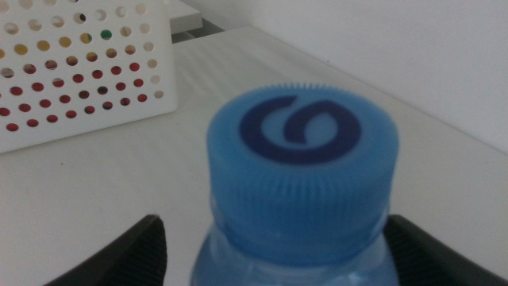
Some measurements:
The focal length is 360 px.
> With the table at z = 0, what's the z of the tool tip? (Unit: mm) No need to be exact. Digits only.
95
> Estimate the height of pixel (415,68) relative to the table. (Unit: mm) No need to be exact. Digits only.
30
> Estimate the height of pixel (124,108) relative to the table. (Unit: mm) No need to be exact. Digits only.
18
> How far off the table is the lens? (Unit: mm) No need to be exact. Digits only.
191
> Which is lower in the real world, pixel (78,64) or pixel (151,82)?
pixel (151,82)
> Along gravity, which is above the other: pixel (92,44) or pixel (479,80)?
pixel (92,44)
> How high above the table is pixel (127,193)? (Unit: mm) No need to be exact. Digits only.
0
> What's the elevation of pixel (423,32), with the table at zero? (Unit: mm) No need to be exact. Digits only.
63
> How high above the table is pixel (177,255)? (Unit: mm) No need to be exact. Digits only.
0
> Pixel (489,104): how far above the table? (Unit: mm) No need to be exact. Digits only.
24
